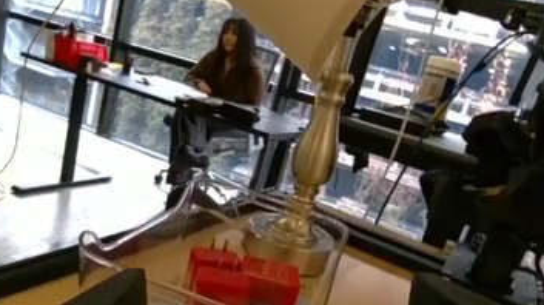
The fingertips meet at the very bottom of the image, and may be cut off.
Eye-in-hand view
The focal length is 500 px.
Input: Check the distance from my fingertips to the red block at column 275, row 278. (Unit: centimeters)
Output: 35.2
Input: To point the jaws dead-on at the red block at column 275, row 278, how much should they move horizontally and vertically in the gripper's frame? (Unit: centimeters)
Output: right by 3.0, down by 16.3
